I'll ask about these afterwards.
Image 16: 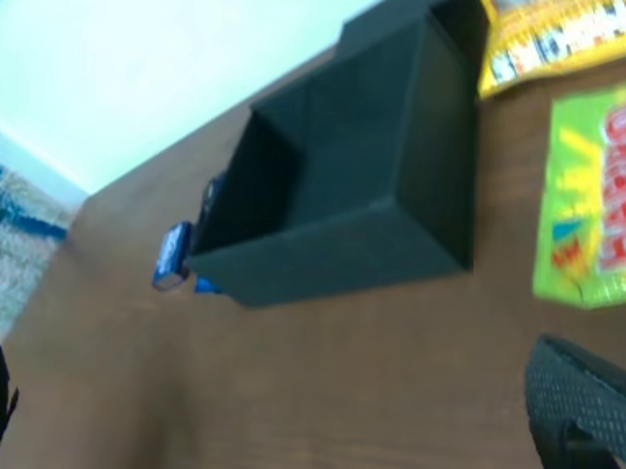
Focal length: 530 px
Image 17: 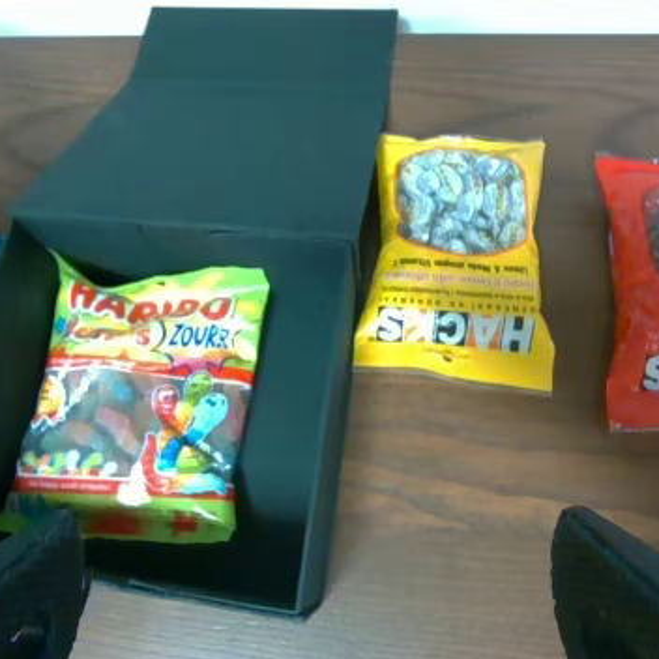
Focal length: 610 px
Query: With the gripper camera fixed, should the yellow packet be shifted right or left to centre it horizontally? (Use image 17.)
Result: left
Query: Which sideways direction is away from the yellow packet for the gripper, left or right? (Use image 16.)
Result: left
